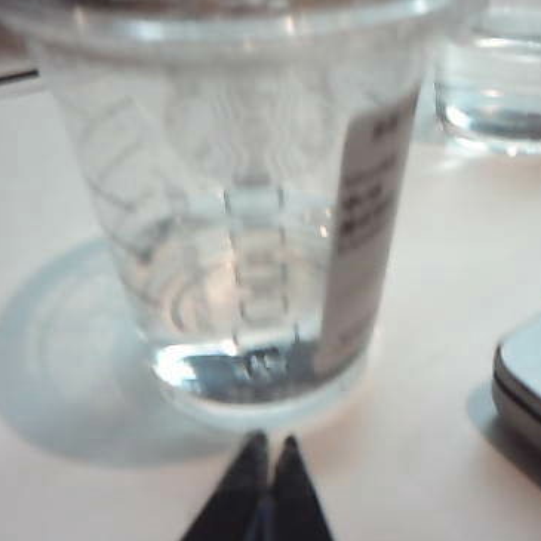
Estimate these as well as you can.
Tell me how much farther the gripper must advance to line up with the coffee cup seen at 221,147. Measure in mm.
approx. 44 mm
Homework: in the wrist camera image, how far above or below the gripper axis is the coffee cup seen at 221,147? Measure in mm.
up by 28 mm
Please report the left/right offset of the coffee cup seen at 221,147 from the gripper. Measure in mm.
left by 12 mm
